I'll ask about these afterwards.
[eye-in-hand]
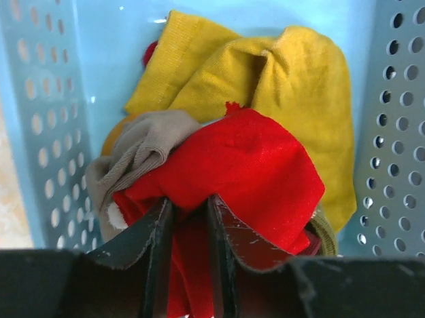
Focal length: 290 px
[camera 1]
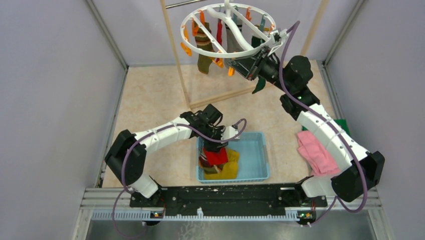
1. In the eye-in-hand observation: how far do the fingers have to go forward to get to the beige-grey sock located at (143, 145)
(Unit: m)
about 0.019 meters
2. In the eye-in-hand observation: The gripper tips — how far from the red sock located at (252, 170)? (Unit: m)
about 0.034 meters
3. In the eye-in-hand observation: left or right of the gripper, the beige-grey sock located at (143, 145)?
left
